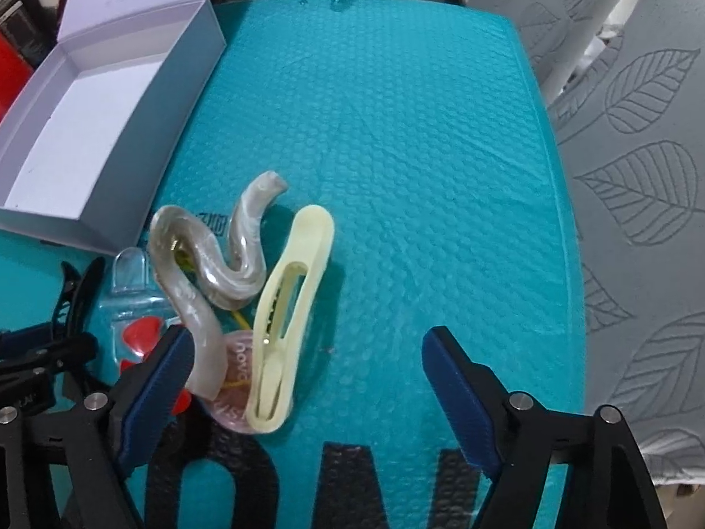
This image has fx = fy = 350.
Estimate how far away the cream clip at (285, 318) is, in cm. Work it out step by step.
Physical size ≈ 2.3 cm
Edges: (257, 311), (307, 324)
Size in the image = √((307 - 257)² + (324 - 311)²) = 52 px
Depth = focal length × physical size / size in the image = 350 × 2.3 / 52 = 15.5 cm
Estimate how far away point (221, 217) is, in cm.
21.6
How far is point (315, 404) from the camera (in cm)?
16.4
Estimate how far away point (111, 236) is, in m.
0.194
